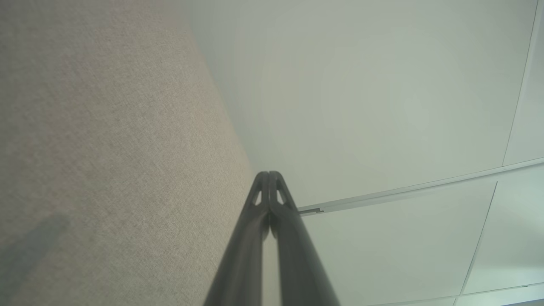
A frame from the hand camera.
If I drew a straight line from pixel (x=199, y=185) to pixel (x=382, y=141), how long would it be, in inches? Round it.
About 30 inches

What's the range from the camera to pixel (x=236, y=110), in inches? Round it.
About 30 inches

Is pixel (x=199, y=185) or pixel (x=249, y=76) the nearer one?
Pixel (x=199, y=185)

